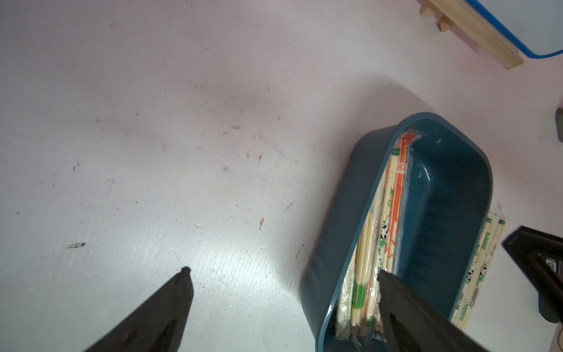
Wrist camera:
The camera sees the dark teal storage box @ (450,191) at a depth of 25.2 cm.
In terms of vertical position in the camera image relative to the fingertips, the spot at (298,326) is further down.
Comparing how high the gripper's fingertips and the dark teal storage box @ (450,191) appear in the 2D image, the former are lower.
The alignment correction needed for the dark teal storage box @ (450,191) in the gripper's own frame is 21.6 cm to the right and 4.5 cm down.
